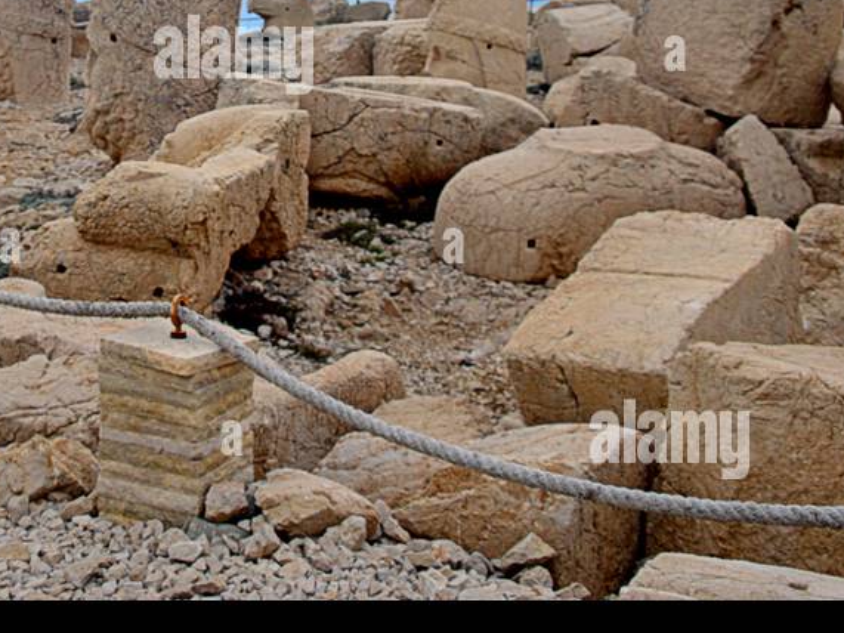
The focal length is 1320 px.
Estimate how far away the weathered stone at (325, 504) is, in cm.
346.5
